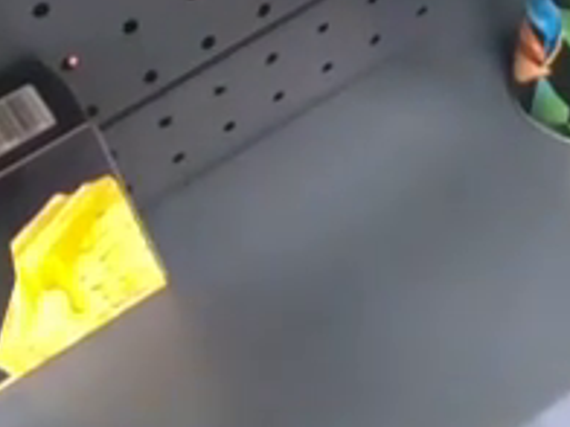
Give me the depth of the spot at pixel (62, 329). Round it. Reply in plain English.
Approximately 37 cm.

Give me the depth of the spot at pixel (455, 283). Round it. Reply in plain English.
Approximately 37 cm.

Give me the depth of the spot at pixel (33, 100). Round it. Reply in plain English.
Approximately 31 cm.

